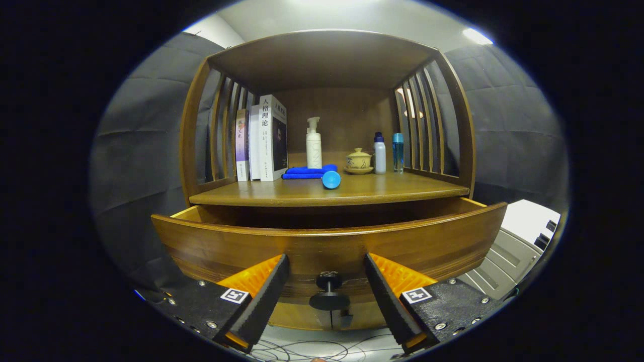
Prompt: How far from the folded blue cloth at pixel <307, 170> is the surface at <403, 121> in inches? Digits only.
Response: 15.7

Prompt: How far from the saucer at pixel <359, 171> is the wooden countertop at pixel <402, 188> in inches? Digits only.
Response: 7.9

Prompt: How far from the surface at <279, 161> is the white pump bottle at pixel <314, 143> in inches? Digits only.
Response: 4.6

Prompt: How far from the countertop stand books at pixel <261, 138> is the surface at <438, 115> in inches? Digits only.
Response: 17.5

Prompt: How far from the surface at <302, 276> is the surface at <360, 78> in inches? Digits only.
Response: 24.1

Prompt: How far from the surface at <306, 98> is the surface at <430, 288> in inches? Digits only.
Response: 25.7

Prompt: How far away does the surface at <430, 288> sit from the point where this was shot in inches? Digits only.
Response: 2.5

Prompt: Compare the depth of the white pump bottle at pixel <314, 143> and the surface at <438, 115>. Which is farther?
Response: white pump bottle at pixel <314, 143>

